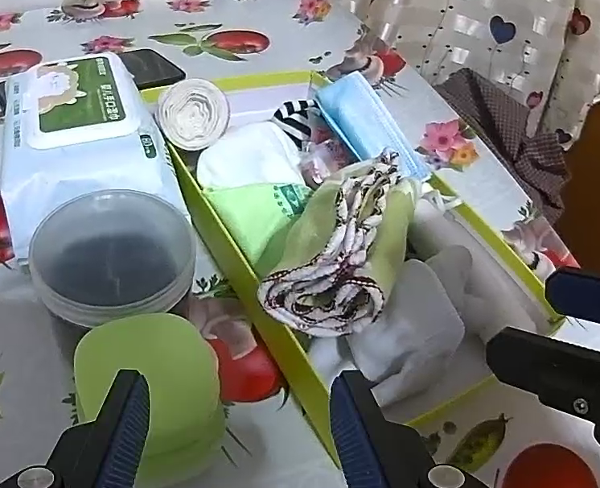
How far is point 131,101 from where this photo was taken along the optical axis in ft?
0.87

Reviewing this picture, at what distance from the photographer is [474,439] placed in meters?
0.23

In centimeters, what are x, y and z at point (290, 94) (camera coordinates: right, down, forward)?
(-0.6, -12.6, 40.5)

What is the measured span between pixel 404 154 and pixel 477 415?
15.8 cm

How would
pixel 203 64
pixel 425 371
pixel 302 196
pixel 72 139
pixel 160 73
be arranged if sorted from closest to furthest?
pixel 425 371 < pixel 72 139 < pixel 302 196 < pixel 160 73 < pixel 203 64

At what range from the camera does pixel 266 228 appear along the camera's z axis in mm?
263

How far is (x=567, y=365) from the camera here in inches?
4.91

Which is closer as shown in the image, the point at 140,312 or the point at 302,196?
the point at 140,312

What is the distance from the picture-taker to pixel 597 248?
0.94 m

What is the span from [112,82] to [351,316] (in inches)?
7.76

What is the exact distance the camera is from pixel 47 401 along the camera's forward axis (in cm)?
19.5

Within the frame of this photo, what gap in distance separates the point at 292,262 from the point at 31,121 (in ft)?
0.53

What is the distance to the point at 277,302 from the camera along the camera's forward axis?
206 mm

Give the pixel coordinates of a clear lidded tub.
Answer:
(114,266)

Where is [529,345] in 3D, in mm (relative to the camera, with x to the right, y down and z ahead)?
(70, 29, 136)

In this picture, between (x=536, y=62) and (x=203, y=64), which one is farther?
(x=536, y=62)

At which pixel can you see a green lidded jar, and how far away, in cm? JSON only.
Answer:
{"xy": [169, 365], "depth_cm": 15.8}

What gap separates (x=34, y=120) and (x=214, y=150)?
104mm

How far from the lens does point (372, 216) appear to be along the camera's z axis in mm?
203
